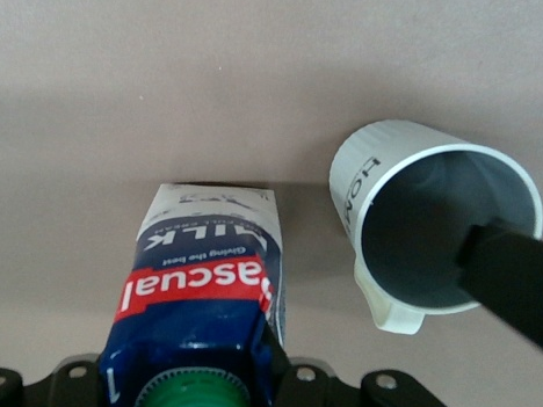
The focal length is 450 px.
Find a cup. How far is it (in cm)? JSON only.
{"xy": [371, 176], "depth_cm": 20.1}
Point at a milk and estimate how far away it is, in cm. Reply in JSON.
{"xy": [200, 247], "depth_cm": 15.9}
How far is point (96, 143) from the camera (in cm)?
29.5
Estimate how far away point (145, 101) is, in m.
0.286
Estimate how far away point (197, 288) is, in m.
0.135
